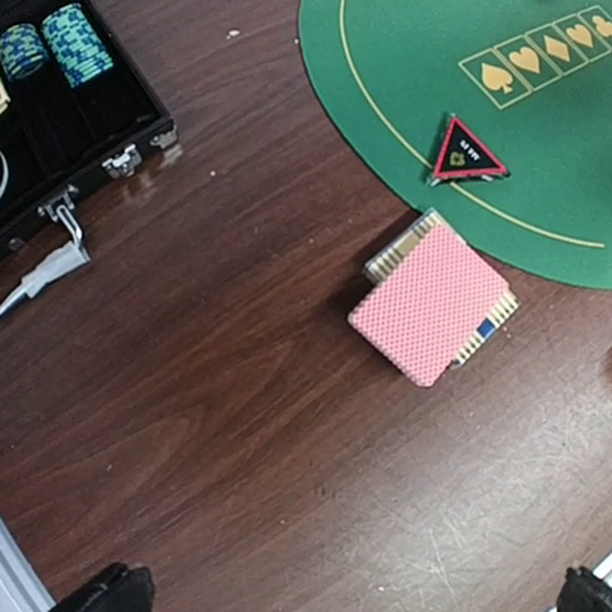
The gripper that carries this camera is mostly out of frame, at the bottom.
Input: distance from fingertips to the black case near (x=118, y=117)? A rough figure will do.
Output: Around 37 centimetres.
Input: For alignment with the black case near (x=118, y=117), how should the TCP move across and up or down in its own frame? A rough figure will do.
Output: Left: 17 centimetres, then up: 10 centimetres.
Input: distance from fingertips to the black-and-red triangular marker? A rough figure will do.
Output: Around 34 centimetres.
